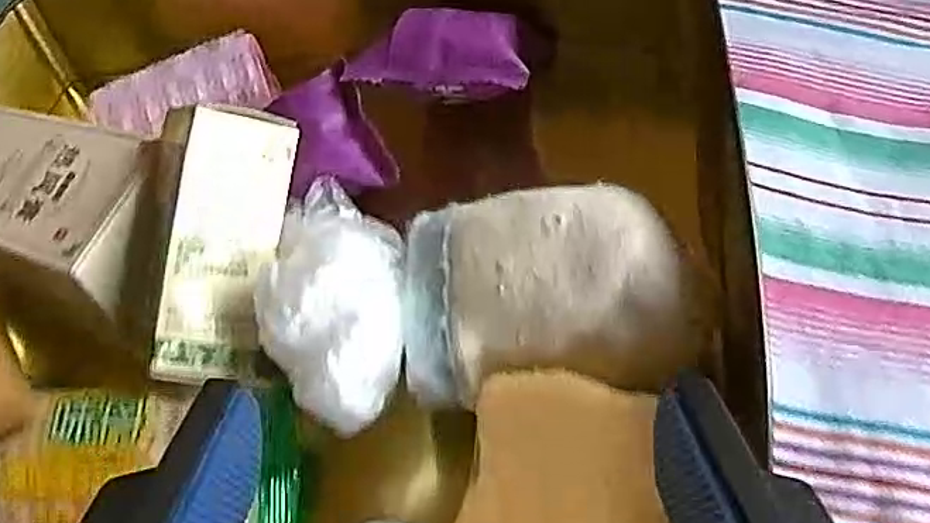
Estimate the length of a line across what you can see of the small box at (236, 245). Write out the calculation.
True span: about 2.9 cm
Edges: (167, 242), (276, 248)
Span in the image = sqrt((276 - 167)^2 + (248 - 242)^2) = 109 px
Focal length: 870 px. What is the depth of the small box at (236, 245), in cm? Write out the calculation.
Depth = focal length * true span / span in the image = 870 * 2.9 / 109 = 23.1 cm
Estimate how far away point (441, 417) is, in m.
0.229
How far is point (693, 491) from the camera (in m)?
0.099
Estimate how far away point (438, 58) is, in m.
0.267
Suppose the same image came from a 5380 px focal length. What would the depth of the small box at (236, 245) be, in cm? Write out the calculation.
Depth = focal length * true span / span in the image = 5380 * 2.9 / 109 = 143.1 cm
